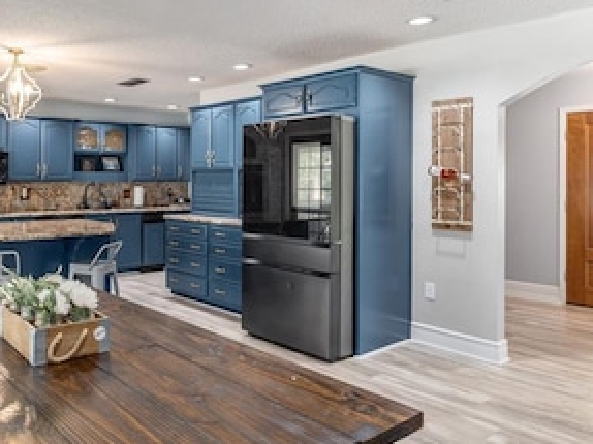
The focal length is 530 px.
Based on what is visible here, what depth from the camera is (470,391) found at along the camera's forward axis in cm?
379

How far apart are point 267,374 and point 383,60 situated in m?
3.68

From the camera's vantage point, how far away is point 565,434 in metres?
3.27

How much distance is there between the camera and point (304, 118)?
4.17m

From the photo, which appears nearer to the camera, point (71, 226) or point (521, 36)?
point (521, 36)

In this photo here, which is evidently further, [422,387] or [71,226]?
[71,226]

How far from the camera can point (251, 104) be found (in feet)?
18.2

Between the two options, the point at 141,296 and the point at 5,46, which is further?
the point at 141,296

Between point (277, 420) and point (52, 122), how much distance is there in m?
6.71

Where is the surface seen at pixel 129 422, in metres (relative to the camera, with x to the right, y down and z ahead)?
(-0.41, 0.48, 1.27)

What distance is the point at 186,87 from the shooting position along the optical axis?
20.4ft

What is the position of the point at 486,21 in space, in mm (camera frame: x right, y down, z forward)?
(1264, -1415, 3963)

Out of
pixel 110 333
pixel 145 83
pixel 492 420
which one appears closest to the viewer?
pixel 110 333

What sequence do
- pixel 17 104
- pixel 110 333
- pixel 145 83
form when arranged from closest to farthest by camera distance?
pixel 110 333, pixel 17 104, pixel 145 83

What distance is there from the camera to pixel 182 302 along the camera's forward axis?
5783mm

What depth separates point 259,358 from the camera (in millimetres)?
1809

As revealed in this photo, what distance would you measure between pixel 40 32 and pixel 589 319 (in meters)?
5.73

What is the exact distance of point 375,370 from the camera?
4041mm

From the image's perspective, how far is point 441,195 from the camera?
451cm

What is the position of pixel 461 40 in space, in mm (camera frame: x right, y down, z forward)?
(1201, -1410, 4323)

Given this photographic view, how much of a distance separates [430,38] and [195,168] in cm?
295

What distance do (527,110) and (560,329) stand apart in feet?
8.24

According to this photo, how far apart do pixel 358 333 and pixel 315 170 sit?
50.4 inches
